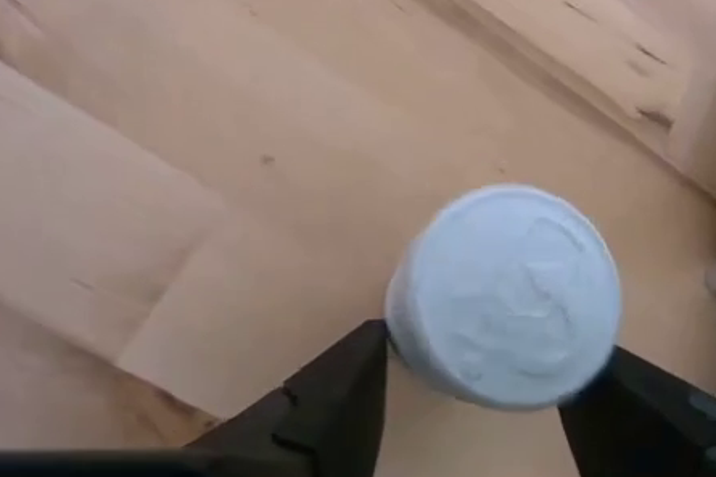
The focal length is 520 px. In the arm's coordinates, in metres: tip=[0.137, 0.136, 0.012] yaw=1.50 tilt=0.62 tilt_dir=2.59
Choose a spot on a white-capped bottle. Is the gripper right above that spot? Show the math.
White-capped bottle: at (506, 297)
Spot straight below the gripper: (479, 338)
Error right in the image: about -0.009 m, after correcting for the viewing angle (in raw pixels, the point is right of the landing spot)
Error up in the image: about 0.005 m
Image right, in the arm's axes = (cos(yaw), sin(yaw)) = (cos(1.50), sin(1.50)) = (0.071, 0.997)
Image up, in the arm's axes = (-sin(yaw), cos(yaw)) = (-0.997, 0.071)
Move = error right * image right + error up * image up = -0.009 * (0.071, 0.997) + 0.005 * (-0.997, 0.071) = (-0.006, -0.009) m
New position = tip + move = (0.137, 0.136) + (-0.006, -0.009) = (0.131, 0.127) m
Length of the move = sqrt((-0.006)^2 + (-0.009)^2) = 0.011 m
Lined up (within 0.02 m)? 0.011 < 0.02, so yes
